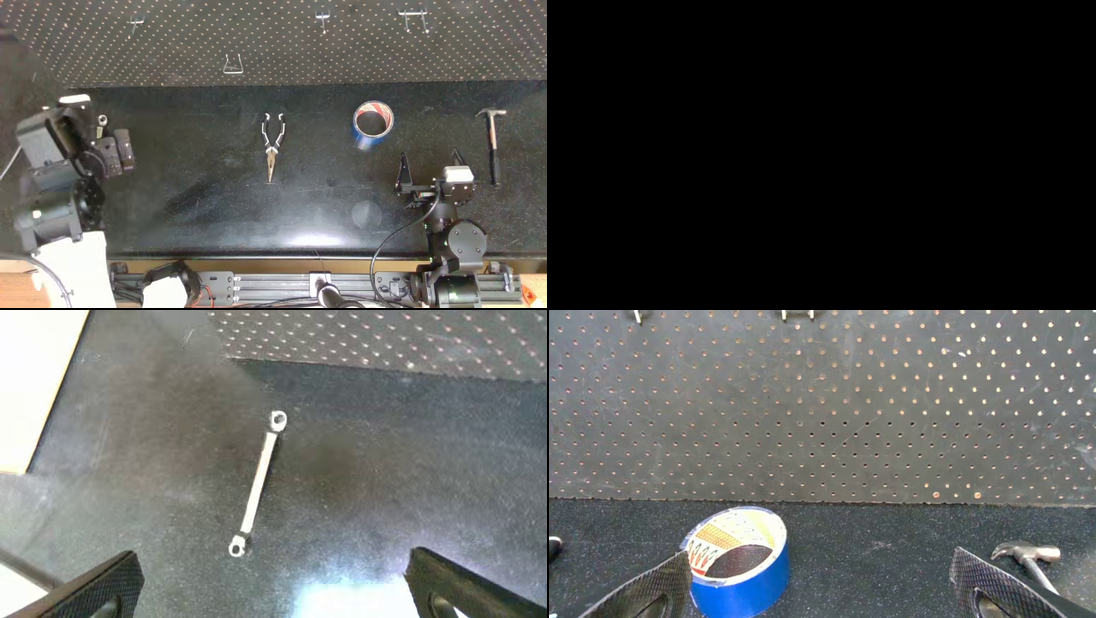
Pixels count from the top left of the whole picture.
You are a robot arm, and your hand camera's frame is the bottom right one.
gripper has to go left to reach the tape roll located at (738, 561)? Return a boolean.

True

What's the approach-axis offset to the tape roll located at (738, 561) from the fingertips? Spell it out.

One hundred thirty millimetres

